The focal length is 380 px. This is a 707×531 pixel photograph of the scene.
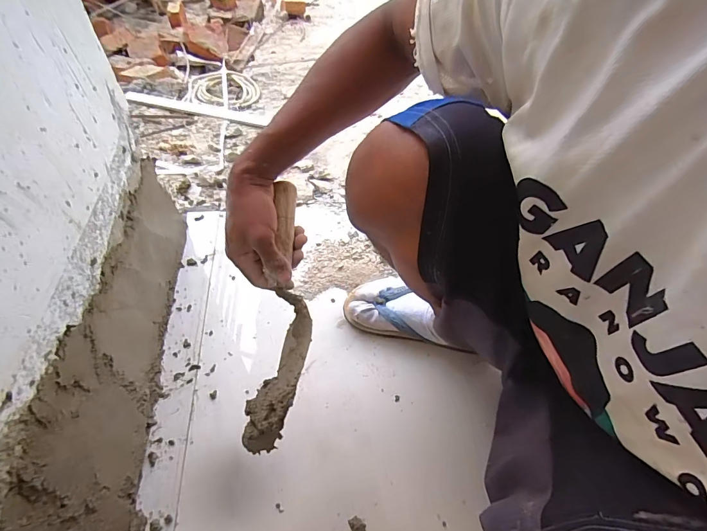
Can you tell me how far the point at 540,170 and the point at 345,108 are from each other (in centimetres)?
25.6

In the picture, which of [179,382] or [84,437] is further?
[179,382]

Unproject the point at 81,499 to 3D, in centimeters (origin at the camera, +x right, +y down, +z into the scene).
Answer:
(-28.7, 24.7, 39.9)

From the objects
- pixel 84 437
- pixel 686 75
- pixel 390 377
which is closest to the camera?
pixel 686 75

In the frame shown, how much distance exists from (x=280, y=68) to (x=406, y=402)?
1.32 metres

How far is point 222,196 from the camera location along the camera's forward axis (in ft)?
2.83

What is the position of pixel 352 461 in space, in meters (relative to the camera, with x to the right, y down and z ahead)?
(-0.001, 0.281, 0.543)

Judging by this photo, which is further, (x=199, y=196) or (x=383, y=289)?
(x=199, y=196)

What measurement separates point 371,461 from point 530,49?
1.736 ft

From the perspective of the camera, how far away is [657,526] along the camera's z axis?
0.20 meters

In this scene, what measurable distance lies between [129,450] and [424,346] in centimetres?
45.3

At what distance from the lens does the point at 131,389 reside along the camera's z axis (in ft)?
1.67

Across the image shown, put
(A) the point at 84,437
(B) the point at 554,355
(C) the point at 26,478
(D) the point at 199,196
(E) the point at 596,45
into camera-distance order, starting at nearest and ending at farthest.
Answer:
(E) the point at 596,45 < (B) the point at 554,355 < (C) the point at 26,478 < (A) the point at 84,437 < (D) the point at 199,196

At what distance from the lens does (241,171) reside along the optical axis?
399mm

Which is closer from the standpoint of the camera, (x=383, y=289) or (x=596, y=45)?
(x=596, y=45)

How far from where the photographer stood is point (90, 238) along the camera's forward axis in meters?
0.45

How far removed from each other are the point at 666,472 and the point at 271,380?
0.34 meters

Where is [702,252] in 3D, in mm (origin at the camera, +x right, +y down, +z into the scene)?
(152, -5, 164)

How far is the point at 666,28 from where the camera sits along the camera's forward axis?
157 millimetres

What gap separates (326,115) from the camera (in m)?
0.41

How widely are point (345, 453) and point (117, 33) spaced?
161.9cm

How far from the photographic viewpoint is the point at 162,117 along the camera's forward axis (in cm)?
108.8

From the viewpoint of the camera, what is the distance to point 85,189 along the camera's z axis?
44.3cm
